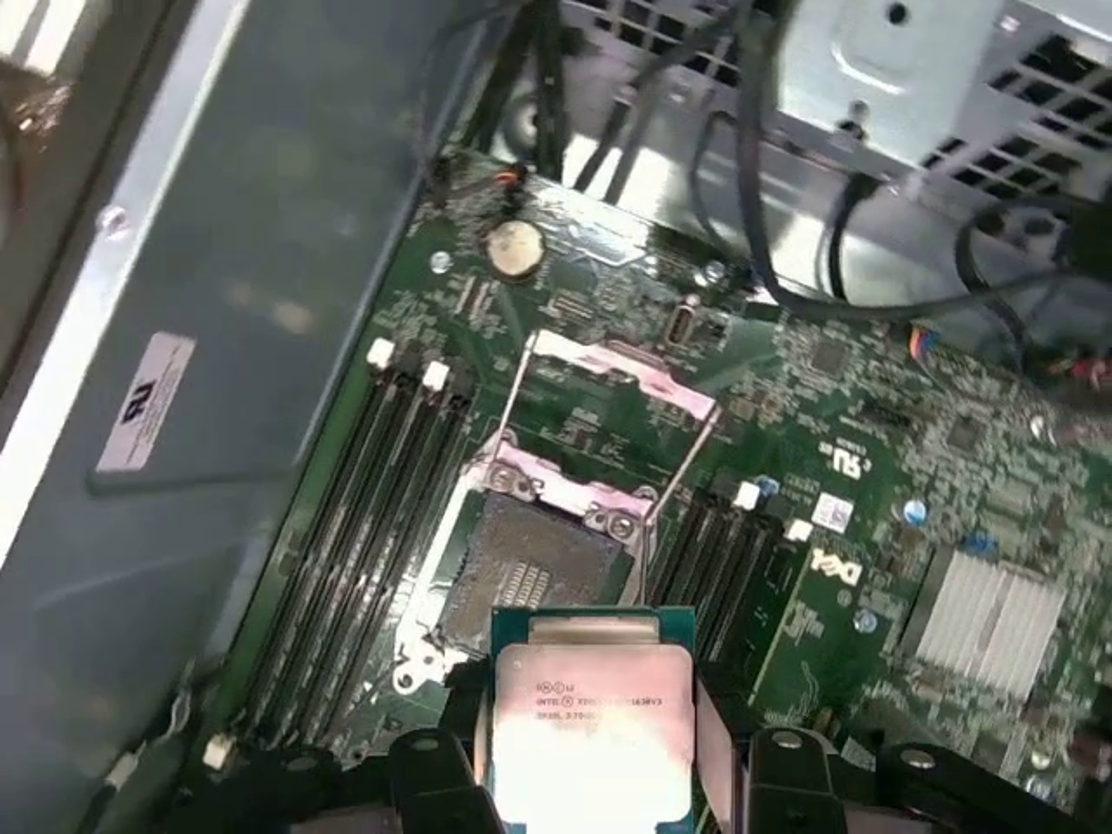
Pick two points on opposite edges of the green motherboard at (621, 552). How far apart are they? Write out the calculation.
Physical size ~ 30.3 cm
Edges: (320, 432), (1073, 733)
Size in pixels = sqrt((1073 - 320)**2 + (733 - 432)**2) = 811 px
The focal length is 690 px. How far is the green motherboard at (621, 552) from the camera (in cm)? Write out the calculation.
Depth = focal length * physical size / size in pixels = 690 * 30.3 / 811 = 25.8 cm
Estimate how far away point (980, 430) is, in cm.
25.7
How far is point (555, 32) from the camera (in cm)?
26.2
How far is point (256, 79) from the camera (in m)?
0.13
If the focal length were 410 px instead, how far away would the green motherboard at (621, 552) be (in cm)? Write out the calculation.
Depth = focal length * physical size / size in pixels = 410 * 30.3 / 811 = 15.3 cm
